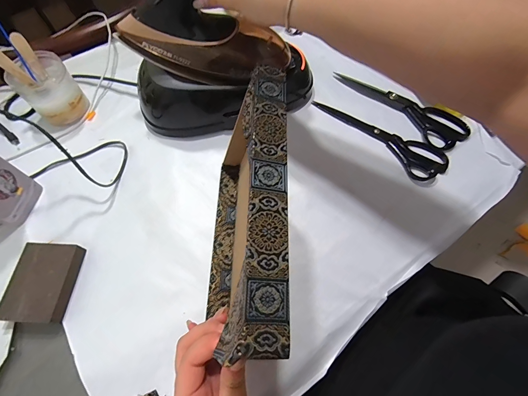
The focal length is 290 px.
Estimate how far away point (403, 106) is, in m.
0.503
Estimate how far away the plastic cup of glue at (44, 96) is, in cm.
48.8
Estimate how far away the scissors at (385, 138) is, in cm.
50.0
